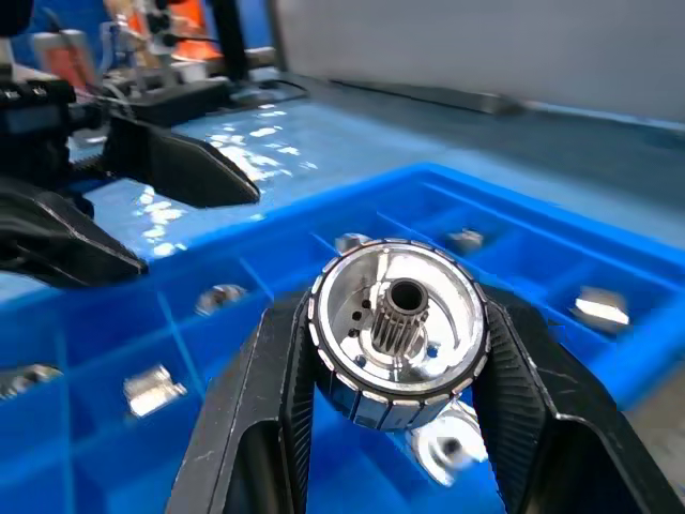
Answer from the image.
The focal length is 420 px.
how far away is the metal roller at (397, 333) from the camera in this shot
Roughly 7.6 cm
how far away is the spot at (512, 387) from the camera in this shot
Roughly 7.0 cm
how far away is the spot at (380, 449) from the camera in this shot
Roughly 17.4 cm
how far away is the spot at (385, 408) from the camera in this shot
Roughly 7.3 cm
how far away is the spot at (385, 201) from the camera in this shot
Roughly 33.4 cm
how far away is the spot at (385, 401) from the camera in this shot
Roughly 7.0 cm
Which one is more in the foreground, the spot at (663, 356) or the spot at (338, 346)?
The spot at (338, 346)
What's the distance between the spot at (385, 408) and the metal roller at (397, 333)?
Roughly 1.3 cm
